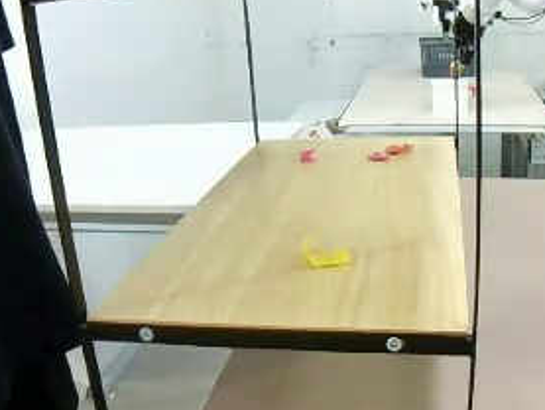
Work out which of the spot at x=536, y=255 and the shelf at x=327, y=245 is closer to the camera. The shelf at x=327, y=245
The spot at x=317, y=50 and the spot at x=126, y=200: which is further from the camera? The spot at x=317, y=50
How far away from the viewer does the spot at x=34, y=294 sit? 666 millimetres
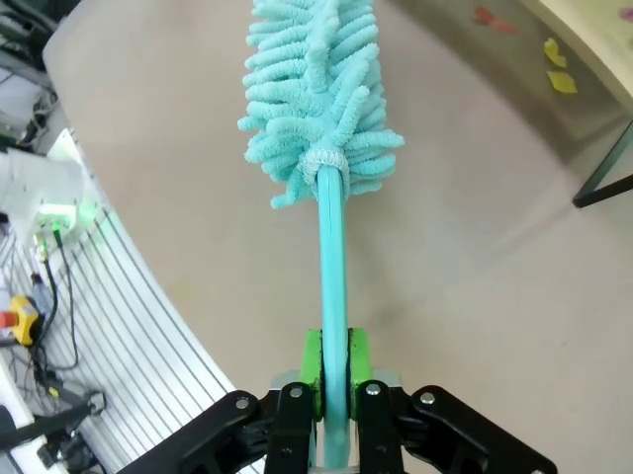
Work out which of the duster at x=316, y=89 and the spot at x=407, y=385 is closer to the camera. The duster at x=316, y=89
The spot at x=299, y=445 and the spot at x=572, y=94: which is further from the camera? The spot at x=572, y=94
How far away from the viewer does the spot at x=300, y=222 sit? 348 millimetres
